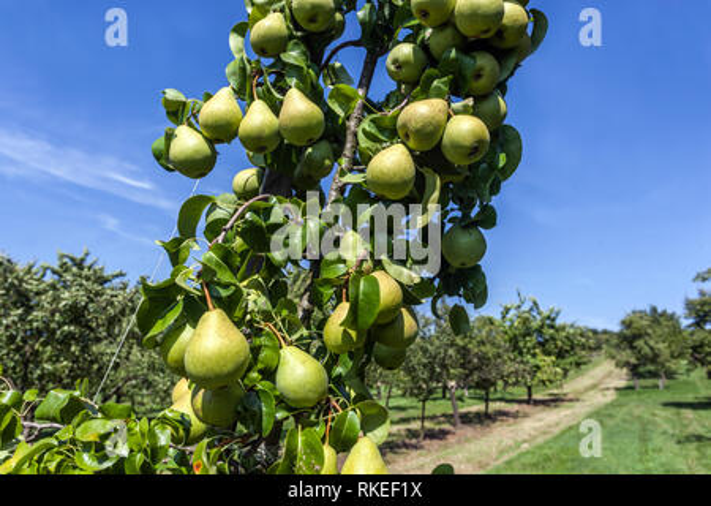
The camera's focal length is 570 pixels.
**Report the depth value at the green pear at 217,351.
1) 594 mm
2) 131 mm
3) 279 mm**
1

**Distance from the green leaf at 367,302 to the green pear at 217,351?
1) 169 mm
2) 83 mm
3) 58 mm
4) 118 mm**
1

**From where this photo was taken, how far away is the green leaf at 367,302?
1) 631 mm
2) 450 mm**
1

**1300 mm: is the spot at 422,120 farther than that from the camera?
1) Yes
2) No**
2

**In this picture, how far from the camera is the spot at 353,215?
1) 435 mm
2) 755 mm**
2

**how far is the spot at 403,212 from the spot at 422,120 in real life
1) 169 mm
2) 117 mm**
2

